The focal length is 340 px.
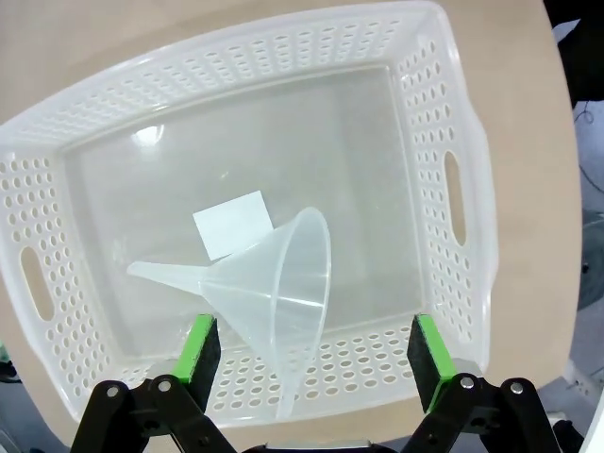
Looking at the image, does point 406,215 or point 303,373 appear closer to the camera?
point 303,373

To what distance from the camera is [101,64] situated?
20.9cm

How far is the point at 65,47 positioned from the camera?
8.02 inches

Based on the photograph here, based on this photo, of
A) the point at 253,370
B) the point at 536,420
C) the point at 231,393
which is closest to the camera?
the point at 536,420

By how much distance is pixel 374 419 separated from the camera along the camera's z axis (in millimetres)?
274

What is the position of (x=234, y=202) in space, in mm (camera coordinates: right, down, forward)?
(-47, -21, 233)

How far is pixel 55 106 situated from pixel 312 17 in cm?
14.8

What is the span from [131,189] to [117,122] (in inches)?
2.02

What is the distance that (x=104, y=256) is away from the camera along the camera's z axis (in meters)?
0.240

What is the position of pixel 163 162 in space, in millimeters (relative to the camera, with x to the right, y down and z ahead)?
(-99, -50, 226)

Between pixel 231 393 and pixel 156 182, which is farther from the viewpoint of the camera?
pixel 156 182

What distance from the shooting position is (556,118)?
0.723 ft

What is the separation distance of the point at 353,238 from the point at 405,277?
0.051m

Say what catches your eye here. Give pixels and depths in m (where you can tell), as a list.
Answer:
- white paper slip (230, 225): 0.236 m
- clear funnel (274, 293)

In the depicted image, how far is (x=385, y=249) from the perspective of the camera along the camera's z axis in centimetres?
24.1

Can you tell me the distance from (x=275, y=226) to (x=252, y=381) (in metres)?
0.108

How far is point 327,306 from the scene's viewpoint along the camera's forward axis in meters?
0.248

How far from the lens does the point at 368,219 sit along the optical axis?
23.6cm
